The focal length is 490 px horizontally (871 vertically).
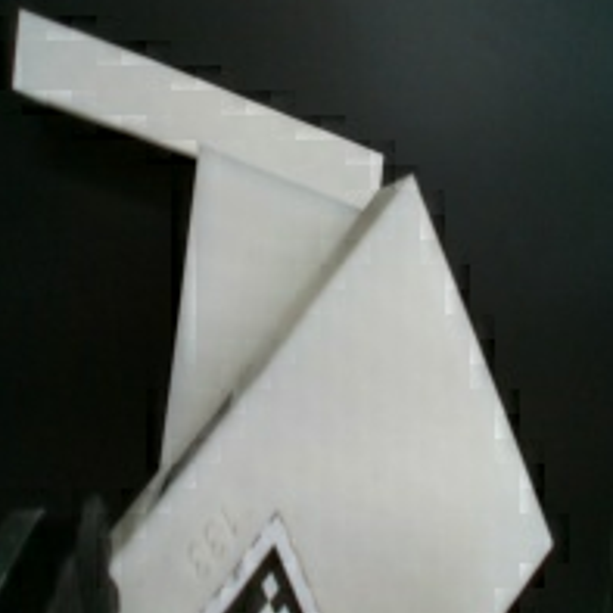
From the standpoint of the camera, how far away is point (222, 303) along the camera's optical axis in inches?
5.21

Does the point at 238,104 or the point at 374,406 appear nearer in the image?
the point at 374,406

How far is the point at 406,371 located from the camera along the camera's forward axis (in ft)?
0.348

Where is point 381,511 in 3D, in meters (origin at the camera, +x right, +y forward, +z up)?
(0.016, 0.107, -0.025)

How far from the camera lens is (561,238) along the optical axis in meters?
0.294

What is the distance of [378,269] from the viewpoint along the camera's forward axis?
0.104m

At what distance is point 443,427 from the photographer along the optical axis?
108mm

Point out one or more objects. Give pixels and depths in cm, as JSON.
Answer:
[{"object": "black table", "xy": [502, 66], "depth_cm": 28.3}]

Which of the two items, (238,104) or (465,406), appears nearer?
(465,406)

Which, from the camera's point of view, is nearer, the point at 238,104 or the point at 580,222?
the point at 238,104

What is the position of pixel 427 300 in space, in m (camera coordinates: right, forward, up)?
(0.026, 0.106, 0.001)

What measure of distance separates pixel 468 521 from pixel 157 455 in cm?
19.5

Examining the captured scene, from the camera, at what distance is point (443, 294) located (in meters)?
0.106

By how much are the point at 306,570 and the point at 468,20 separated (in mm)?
233

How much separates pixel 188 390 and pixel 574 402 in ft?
0.855

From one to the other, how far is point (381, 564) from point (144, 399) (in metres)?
0.186

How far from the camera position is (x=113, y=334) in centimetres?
25.9

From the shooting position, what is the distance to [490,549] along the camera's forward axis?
110mm
